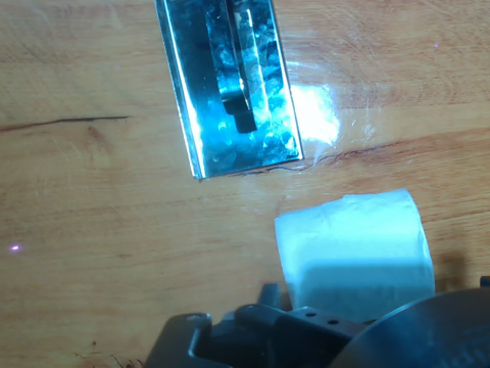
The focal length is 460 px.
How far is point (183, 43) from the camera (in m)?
0.419
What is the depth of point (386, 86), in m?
0.425
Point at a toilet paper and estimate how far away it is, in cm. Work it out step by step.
Location: (354, 256)
Edge pixels: (285, 278), (425, 239)
Apparent span = sqrt((425 - 285)^2 + (278 - 239)^2) = 145 px
True span: about 10.7 cm
Depth = focal length * true span / apparent span = 460 * 10.7 / 145 = 33.9 cm
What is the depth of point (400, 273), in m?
0.338
